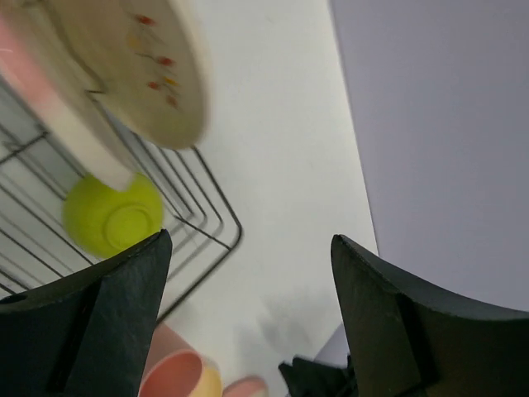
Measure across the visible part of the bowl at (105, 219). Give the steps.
Real size ≈ 10.3 cm
Edge pixels: (68, 233), (154, 186)
Size in pixels = sqrt((154 - 68)^2 + (233 - 186)^2) = 98 px
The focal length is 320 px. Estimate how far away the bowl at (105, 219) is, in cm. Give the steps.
Depth = focal length * real size / size in pixels = 320 * 10.3 / 98 = 33.6 cm
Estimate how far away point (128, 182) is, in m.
0.24
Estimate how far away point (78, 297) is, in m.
0.08
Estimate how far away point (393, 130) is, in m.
0.63
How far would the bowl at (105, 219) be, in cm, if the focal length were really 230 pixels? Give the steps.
Depth = focal length * real size / size in pixels = 230 * 10.3 / 98 = 24.2 cm
